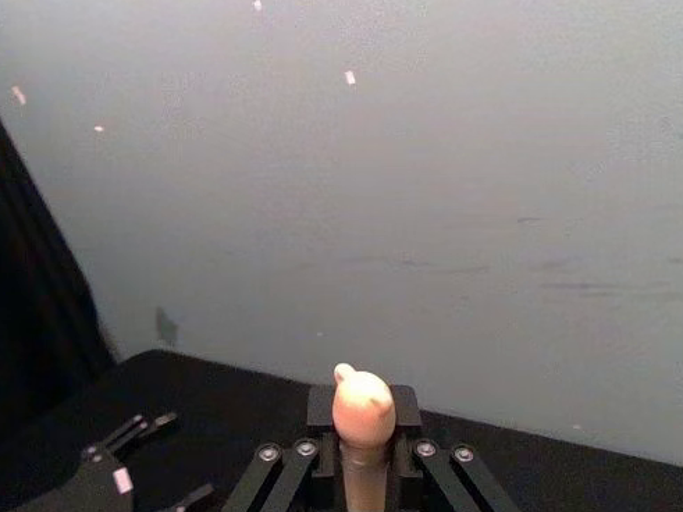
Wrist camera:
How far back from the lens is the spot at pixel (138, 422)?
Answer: roughly 0.460 meters
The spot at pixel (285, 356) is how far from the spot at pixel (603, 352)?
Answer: roughly 0.393 meters
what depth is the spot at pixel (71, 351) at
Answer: roughly 0.964 meters
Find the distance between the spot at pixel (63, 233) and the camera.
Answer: roughly 0.933 meters
